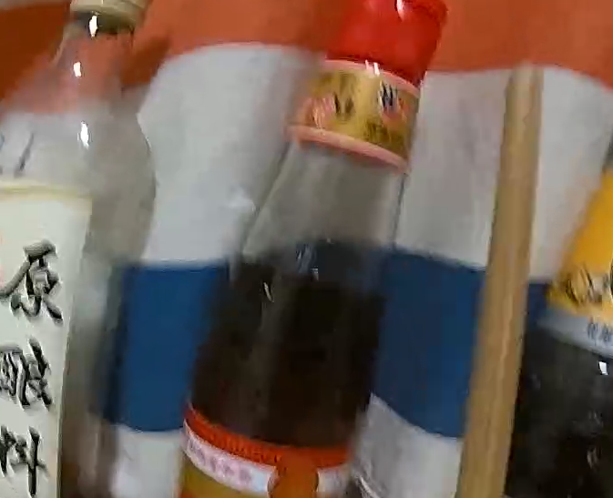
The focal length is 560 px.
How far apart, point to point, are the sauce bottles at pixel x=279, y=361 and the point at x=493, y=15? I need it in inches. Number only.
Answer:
6.1
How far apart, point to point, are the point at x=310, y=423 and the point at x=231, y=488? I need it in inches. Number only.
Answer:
1.3
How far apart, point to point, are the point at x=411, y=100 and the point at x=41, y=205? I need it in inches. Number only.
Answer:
4.8
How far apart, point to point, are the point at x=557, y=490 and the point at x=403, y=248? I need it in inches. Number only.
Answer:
4.4
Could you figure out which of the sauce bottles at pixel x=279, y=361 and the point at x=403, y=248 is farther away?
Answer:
point at x=403, y=248
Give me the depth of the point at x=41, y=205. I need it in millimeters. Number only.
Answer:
166
